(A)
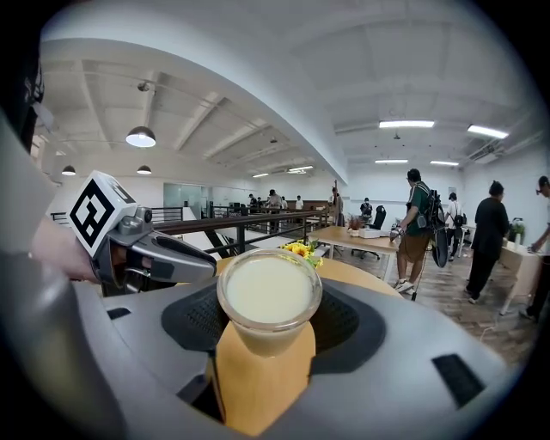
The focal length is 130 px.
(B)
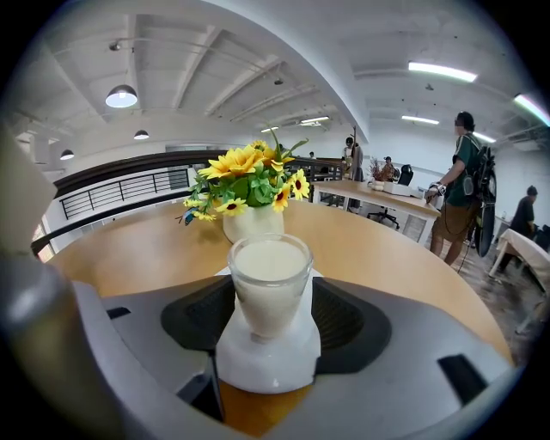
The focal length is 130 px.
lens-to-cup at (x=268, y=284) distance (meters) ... 0.06
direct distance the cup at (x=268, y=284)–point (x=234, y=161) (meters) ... 0.19
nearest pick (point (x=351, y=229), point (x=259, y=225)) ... point (x=259, y=225)
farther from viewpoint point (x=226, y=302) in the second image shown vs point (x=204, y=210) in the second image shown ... point (x=204, y=210) in the second image shown
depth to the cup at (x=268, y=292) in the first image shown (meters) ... 0.06
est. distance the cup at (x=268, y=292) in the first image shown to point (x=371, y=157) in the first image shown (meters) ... 6.52
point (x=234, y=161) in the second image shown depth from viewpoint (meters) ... 0.19
